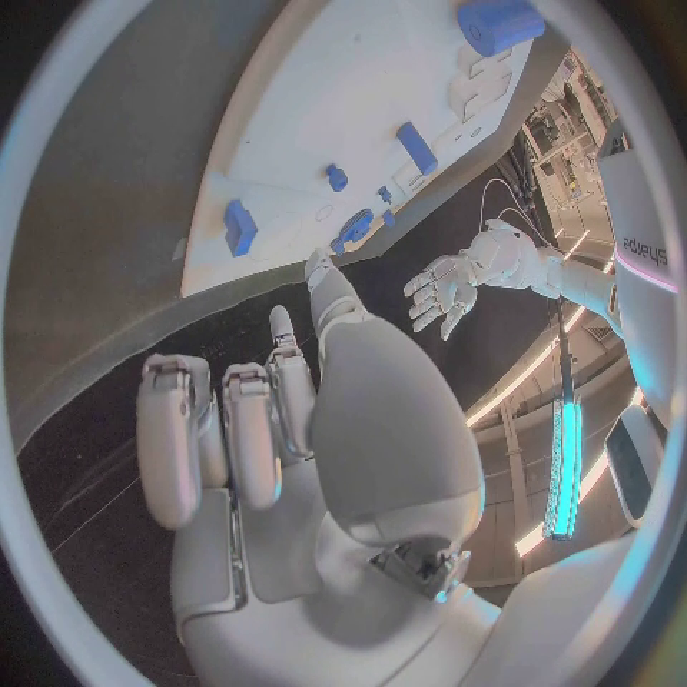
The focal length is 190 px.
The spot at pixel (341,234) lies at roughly 28.3 centimetres from the camera.
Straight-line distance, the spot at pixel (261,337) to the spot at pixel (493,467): 324.5 centimetres.
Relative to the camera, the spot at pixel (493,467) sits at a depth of 206.1 centimetres.
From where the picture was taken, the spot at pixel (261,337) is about 78.7 centimetres away.
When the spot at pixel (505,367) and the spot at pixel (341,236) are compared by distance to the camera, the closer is the spot at pixel (341,236).
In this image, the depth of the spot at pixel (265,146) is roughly 7.3 centimetres.
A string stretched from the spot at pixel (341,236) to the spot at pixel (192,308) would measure 22.5 centimetres.
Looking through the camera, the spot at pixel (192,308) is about 18.3 centimetres away.
